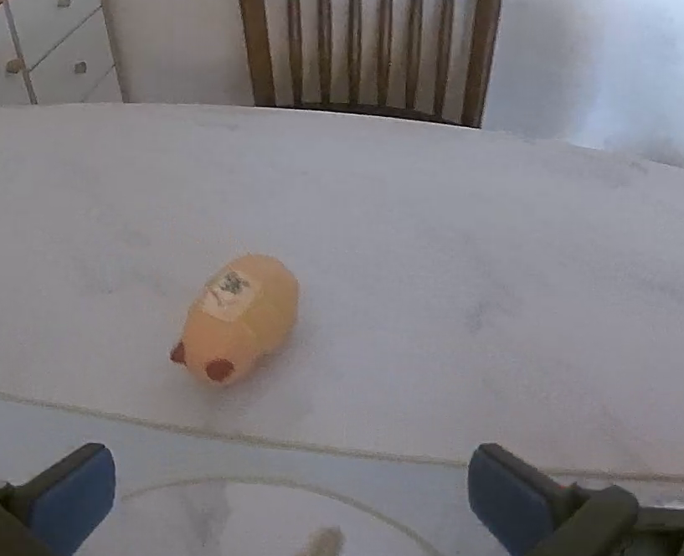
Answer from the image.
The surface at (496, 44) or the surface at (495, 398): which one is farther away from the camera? The surface at (496, 44).
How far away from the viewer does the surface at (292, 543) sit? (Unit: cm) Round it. 26 cm.
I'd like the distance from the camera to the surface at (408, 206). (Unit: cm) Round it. 42 cm.
